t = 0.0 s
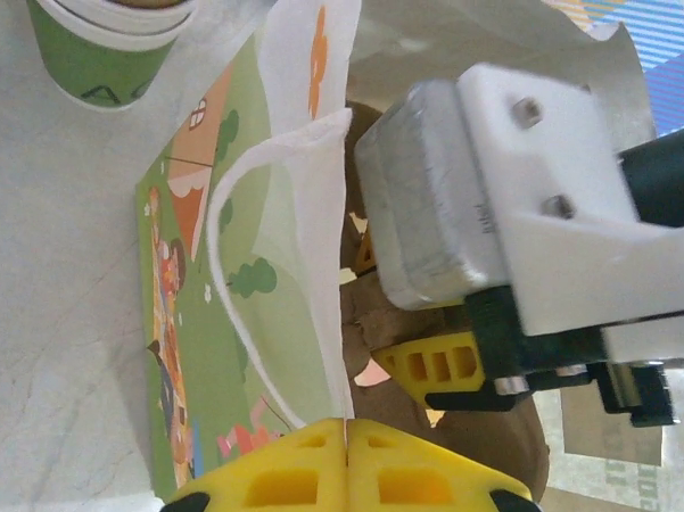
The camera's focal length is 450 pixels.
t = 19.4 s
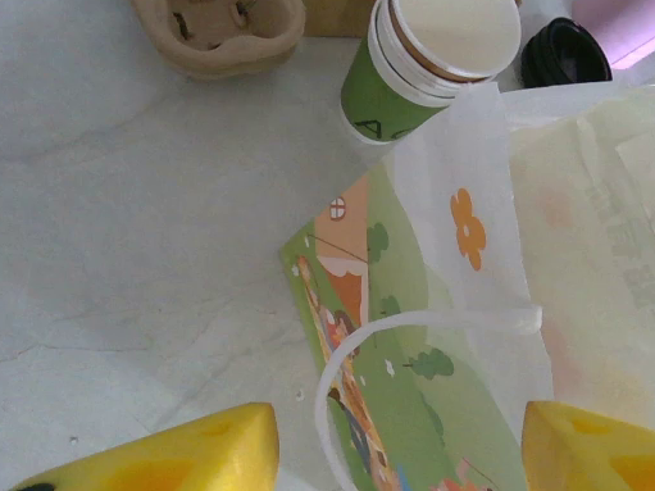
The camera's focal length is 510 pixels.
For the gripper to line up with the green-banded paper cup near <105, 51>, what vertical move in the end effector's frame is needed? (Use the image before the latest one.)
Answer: Estimate: 0.076 m up.
